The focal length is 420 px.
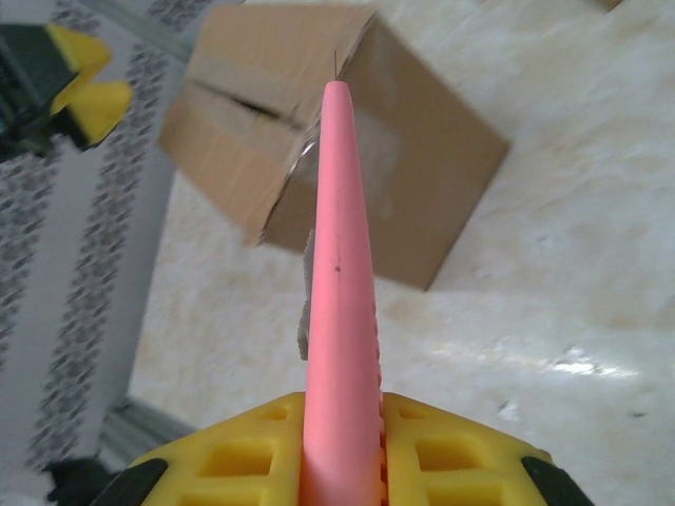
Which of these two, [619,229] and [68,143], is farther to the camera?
[68,143]

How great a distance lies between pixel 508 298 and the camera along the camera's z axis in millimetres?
289

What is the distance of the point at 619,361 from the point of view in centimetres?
23.6

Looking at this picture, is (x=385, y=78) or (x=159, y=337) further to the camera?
(x=159, y=337)

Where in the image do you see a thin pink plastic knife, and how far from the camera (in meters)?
(338, 264), 0.088 meters

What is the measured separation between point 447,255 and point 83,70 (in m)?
0.306

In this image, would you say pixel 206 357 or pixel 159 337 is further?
pixel 159 337

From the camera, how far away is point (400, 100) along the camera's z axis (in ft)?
0.773

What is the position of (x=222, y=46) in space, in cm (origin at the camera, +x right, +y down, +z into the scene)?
(-9.1, -16.6, 32.5)

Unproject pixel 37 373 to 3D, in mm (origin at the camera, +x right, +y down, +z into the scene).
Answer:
(-498, 193, 680)

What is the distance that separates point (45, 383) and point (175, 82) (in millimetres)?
628

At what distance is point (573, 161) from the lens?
0.280 metres

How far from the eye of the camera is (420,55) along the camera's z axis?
0.401m

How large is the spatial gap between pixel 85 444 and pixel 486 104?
0.824 metres

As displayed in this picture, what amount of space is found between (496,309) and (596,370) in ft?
0.235

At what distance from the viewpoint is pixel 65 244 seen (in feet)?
2.359

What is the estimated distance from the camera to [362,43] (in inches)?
8.14

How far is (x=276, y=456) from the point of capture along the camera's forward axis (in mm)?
65
